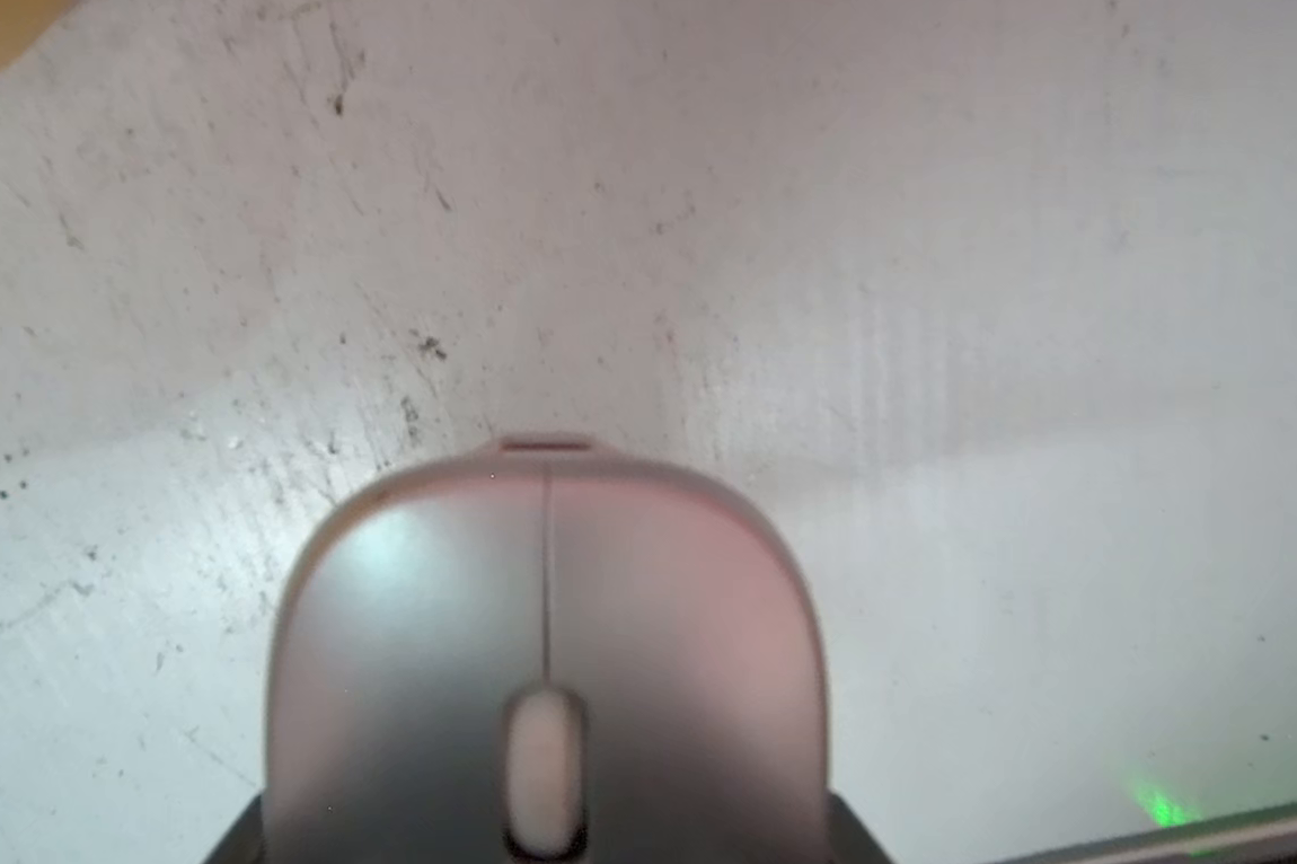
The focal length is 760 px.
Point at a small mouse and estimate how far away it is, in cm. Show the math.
Pixel: (548, 715)
Edge pixels: (266, 761), (827, 761)
Size in the image = 827 - 266 = 561 px
Real size ≈ 5.2 cm
Depth = focal length * real size / size in the image = 760 * 5.2 / 561 = 7.0 cm
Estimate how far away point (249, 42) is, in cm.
11.1
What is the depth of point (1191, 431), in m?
0.138
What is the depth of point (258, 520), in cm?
13.8
